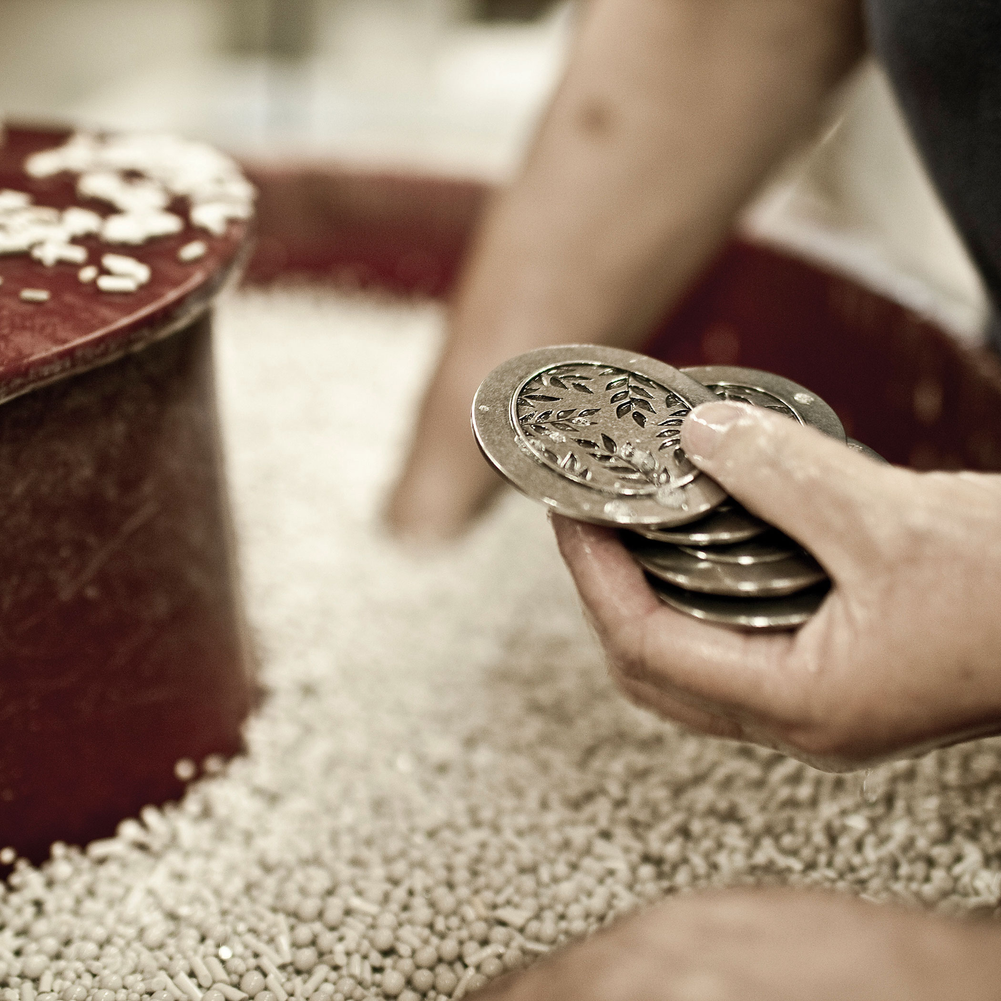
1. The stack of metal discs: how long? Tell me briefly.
Approximately 10.2 cm.
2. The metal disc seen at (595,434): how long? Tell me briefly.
Approximately 7.0 cm.
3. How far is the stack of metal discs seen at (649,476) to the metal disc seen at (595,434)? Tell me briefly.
The distance is about 2.1 cm.
